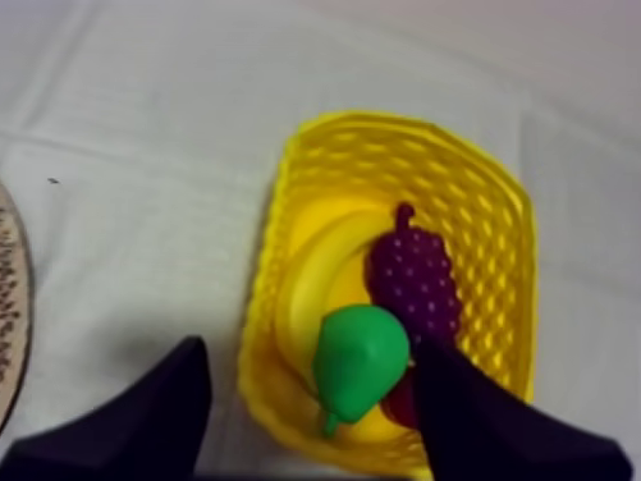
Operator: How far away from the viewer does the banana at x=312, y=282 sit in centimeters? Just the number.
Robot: 33.8
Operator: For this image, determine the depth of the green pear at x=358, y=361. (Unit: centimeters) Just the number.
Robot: 30.0
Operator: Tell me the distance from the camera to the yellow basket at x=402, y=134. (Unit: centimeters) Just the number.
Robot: 32.5
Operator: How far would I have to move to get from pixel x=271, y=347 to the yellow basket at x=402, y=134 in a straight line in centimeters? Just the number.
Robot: 16.7
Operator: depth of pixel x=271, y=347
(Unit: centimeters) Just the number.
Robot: 32.8
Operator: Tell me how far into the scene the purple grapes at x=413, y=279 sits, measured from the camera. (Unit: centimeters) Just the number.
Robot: 34.4
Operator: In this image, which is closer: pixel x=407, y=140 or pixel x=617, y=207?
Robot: pixel x=407, y=140
